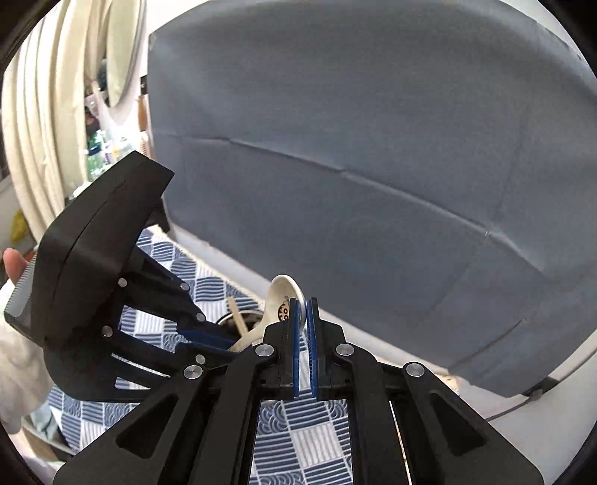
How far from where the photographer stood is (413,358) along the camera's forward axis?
1.300 feet

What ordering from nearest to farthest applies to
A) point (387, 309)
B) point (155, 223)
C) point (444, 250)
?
point (444, 250) → point (387, 309) → point (155, 223)

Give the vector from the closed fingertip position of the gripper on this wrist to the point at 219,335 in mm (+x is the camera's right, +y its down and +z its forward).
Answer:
(-59, 28, 25)

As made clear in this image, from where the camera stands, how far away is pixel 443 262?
0.27 m

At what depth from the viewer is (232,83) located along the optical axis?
0.29 metres

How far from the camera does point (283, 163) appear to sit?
0.33 metres

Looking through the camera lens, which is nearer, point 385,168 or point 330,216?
point 385,168

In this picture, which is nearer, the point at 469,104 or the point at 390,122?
the point at 469,104

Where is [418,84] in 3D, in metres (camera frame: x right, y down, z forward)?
(0.131, -0.178, 0.176)

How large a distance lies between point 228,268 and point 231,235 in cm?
9.7

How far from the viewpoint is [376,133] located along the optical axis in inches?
9.29

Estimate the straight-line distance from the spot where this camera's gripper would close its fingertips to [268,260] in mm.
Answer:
363

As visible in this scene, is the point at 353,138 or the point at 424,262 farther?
the point at 424,262

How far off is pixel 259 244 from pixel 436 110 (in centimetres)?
39.9

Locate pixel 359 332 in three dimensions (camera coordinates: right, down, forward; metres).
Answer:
(0.128, 0.176, 0.447)

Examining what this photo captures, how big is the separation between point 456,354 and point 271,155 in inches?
19.34

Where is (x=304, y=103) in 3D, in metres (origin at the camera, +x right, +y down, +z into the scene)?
(0.009, -0.191, 0.261)

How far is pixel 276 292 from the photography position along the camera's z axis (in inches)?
5.69

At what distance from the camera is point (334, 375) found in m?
0.07

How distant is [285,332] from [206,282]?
18.71 inches

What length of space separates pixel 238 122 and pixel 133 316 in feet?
1.52

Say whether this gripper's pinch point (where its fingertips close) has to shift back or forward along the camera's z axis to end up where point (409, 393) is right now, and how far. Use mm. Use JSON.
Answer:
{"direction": "back", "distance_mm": 73}

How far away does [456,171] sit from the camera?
0.666 ft

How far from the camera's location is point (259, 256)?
0.50m

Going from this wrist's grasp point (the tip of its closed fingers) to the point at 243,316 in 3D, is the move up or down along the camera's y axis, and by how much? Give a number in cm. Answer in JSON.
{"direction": "down", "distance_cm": 5.6}

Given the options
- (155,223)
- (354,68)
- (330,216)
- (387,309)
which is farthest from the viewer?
(155,223)

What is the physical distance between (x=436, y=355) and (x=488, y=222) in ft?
0.97
